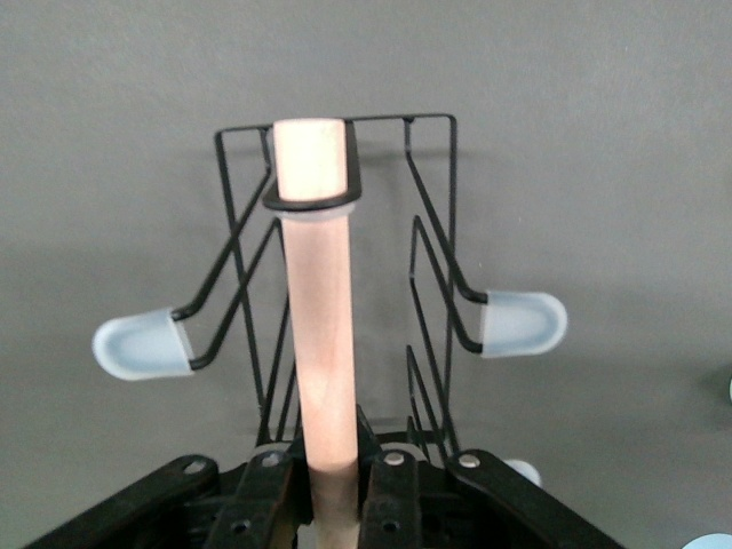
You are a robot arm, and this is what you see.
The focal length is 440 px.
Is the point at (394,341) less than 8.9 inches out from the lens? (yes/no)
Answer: No.
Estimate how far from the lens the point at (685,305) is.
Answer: Approx. 14.1 inches.
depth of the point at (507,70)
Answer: Approx. 11.9 inches.
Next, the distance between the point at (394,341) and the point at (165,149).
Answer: Approx. 8.6 inches.
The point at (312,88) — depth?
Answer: Approx. 11.8 inches.
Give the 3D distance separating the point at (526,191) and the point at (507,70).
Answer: Approx. 3.4 inches.
